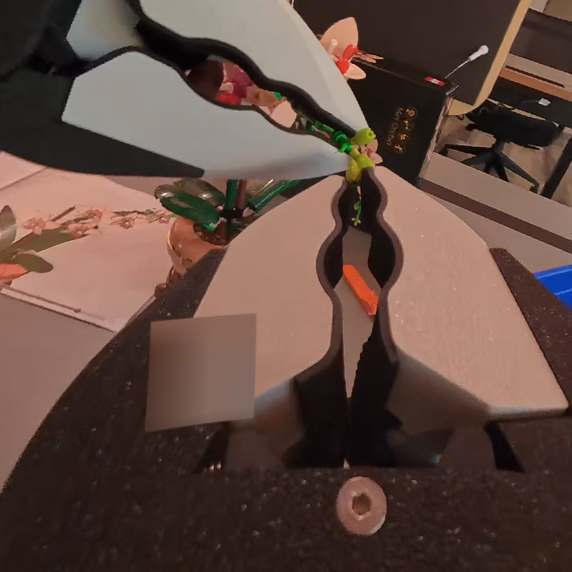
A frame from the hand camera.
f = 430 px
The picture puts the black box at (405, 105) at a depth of 15.7 inches.
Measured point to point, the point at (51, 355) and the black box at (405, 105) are 14.3 inches apart.
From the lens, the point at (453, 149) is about 100.1 inches away.
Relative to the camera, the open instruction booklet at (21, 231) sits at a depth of 16.6 inches.
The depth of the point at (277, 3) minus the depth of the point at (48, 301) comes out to -9.7 inches.
